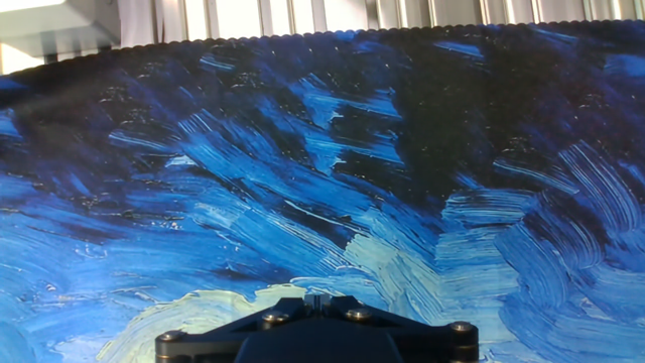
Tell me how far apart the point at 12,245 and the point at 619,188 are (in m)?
0.433

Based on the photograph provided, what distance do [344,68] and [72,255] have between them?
0.233 metres

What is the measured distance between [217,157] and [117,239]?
8.9cm

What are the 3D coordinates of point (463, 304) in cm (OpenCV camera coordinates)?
(9.7, 8.9, 32.1)

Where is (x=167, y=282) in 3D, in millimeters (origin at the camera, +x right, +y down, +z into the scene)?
(-110, 73, 318)

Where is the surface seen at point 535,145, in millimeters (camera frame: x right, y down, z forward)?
(152, -23, 330)

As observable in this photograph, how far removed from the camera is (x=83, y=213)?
0.321m

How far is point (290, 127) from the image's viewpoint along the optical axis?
0.328m

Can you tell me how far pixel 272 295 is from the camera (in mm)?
319

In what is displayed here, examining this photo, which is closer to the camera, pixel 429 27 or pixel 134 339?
pixel 134 339

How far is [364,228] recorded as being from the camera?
1.064ft

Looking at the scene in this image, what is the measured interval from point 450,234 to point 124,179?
0.771 feet

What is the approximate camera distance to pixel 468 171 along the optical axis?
0.328 m

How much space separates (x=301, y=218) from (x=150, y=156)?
0.116 meters

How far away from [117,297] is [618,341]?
0.352 meters

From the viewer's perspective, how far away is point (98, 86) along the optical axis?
0.327 metres

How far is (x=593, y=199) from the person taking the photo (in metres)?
0.328

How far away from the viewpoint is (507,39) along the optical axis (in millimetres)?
336

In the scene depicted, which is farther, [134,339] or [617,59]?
[617,59]

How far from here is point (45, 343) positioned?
315 millimetres
